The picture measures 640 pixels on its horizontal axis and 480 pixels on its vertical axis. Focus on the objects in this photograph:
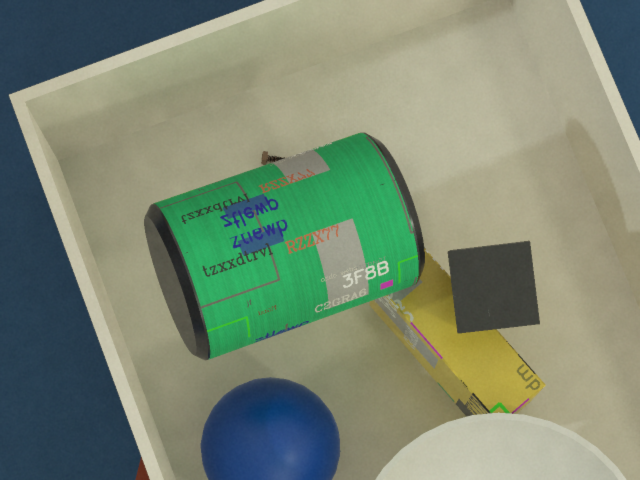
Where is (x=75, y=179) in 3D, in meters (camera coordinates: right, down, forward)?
(-0.125, -0.031, 1.017)

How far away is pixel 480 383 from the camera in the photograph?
922 millimetres

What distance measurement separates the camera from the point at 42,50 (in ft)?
3.39

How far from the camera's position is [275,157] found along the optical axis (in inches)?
39.95

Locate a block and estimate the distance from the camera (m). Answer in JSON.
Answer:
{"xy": [493, 287], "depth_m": 0.888}

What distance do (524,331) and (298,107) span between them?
0.16m

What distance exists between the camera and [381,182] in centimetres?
87.2

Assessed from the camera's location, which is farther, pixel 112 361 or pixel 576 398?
pixel 576 398

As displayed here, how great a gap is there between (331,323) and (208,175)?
0.10 meters

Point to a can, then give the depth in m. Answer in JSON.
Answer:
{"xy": [285, 244], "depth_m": 0.860}

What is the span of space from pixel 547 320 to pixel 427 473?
120mm

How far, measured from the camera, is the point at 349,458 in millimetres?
990

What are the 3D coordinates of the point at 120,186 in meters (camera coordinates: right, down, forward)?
(-0.102, -0.027, 1.016)

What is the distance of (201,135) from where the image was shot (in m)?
1.02

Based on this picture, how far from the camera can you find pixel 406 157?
1.02 m

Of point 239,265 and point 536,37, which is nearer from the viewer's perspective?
point 239,265

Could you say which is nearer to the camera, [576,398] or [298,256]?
[298,256]

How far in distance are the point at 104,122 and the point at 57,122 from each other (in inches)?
1.40

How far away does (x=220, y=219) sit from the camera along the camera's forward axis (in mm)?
861
